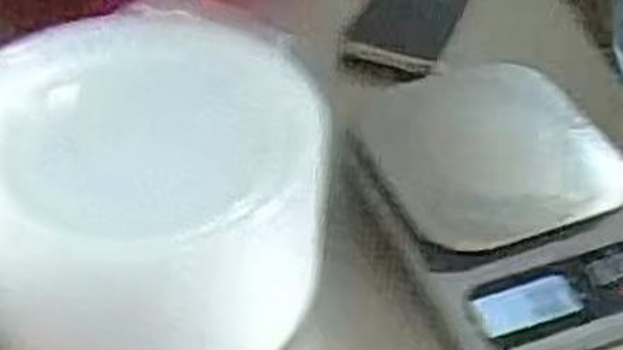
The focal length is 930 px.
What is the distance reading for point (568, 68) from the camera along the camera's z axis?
4.691 feet

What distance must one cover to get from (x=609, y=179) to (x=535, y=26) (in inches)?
37.12

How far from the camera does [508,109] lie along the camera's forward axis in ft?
1.72

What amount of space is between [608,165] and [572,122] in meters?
0.04

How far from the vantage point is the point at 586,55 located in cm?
143.9

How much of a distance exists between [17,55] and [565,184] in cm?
28.2

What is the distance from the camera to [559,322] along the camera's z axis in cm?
45.5

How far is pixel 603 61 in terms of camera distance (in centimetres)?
144.1

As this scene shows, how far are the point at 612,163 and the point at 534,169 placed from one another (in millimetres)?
44

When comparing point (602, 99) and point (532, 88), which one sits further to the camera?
point (602, 99)

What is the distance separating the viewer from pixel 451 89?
53.4 cm

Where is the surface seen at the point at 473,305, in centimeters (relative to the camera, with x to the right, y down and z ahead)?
(8.0, 6.5, 45.5)

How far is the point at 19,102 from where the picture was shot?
0.41 metres

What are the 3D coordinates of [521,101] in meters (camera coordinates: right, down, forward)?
(0.122, -0.043, 0.531)

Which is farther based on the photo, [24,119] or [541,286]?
[541,286]

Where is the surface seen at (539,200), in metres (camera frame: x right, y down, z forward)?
(0.122, 0.014, 0.488)

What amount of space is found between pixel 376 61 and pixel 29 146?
0.25 m

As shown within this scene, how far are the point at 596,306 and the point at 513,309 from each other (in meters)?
0.04

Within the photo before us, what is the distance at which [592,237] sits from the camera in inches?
18.92

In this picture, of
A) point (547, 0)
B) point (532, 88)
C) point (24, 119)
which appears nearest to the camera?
point (24, 119)

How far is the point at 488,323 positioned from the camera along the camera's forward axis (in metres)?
0.45

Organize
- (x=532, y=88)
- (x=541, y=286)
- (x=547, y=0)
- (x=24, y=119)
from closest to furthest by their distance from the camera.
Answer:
1. (x=24, y=119)
2. (x=541, y=286)
3. (x=532, y=88)
4. (x=547, y=0)
